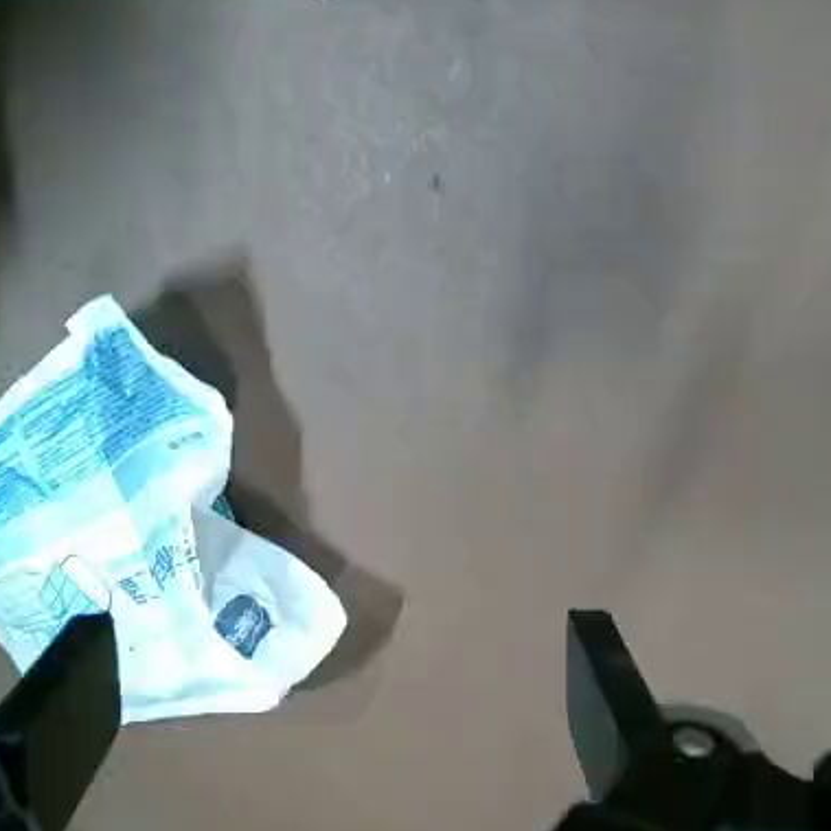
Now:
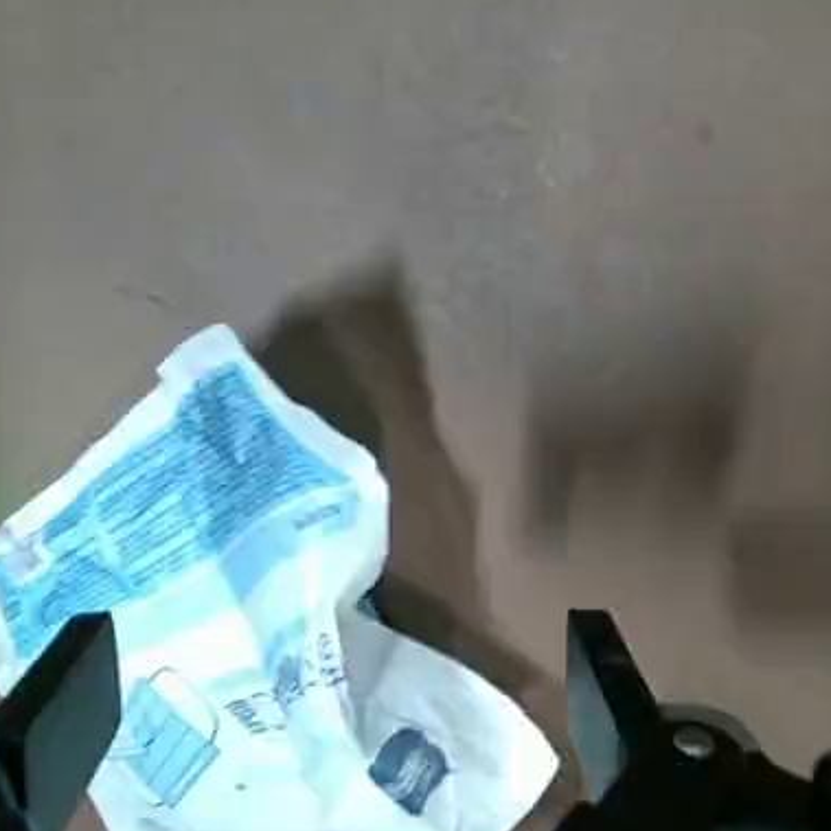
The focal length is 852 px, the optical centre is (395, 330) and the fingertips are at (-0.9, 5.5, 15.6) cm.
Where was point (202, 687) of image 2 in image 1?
[100, 568]
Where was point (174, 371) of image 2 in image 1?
[78, 327]
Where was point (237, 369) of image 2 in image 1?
[124, 328]
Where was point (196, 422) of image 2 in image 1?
[95, 365]
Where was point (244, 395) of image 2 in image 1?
[131, 347]
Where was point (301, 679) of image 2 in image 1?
[173, 562]
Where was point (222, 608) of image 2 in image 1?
[114, 507]
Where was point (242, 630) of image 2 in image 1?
[127, 523]
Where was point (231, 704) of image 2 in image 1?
[121, 582]
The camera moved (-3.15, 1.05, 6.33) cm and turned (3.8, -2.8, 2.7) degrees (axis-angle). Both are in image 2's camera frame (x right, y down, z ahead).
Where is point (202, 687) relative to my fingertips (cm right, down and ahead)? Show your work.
Match in image 1: (100, 568)
Lens distortion: small
With the camera's turn undone = (100, 568) rotated by (-3.8, 2.8, -2.7) degrees = (153, 639)
Parallax in x = 153 - 202 = -49 px
Pixels from centre = 153 - 395 = -242 px
Depth = (focal length * move right - pixels from centre * move ahead) / parallax = (852 * (-3.15) - (-242) * 6.33) / (-49) = (-2683.8 - (-1531.86)) / (-49) = -1151.94 / (-49) = 23.5 cm
Right of the camera = (x - centre x) * depth / focal length = (202 - 395) * 23.5 / 852 = -5.3 cm
Down from the camera = (y - centre y) * depth / focal length = (687 - 330) * 23.5 / 852 = 9.8 cm
From the fingertips = (right, down, depth) - fingertips = (-5.3, 9.8, 23.5) - (-0.9, 5.5, 15.6) = (-4.4, 4.3, 7.9) cm
Between the fingers? no
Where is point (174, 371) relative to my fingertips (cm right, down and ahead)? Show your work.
Match in image 1: (78, 327)
Lens distortion: small
With the camera's turn undone = (78, 327) rotated by (-3.8, 2.8, -2.7) degrees = (125, 397)
Parallax in x = 125 - 174 = -49 px
Pixels from centre = 125 - 395 = -270 px
Depth = (focal length * move right - pixels from centre * move ahead) / parallax = (852 * (-3.15) - (-270) * 6.33) / (-49) = (-2683.8 - (-1709.1)) / (-49) = -974.7 / (-49) = 19.9 cm
Right of the camera = (x - centre x) * depth / focal length = (174 - 395) * 19.9 / 852 = -5.2 cm
Down from the camera = (y - centre y) * depth / focal length = (371 - 330) * 19.9 / 852 = 1.0 cm
From the fingertips = (right, down, depth) - fingertips = (-5.2, 1.0, 19.9) - (-0.9, 5.5, 15.6) = (-4.3, -4.5, 4.3) cm
Between the fingers? no
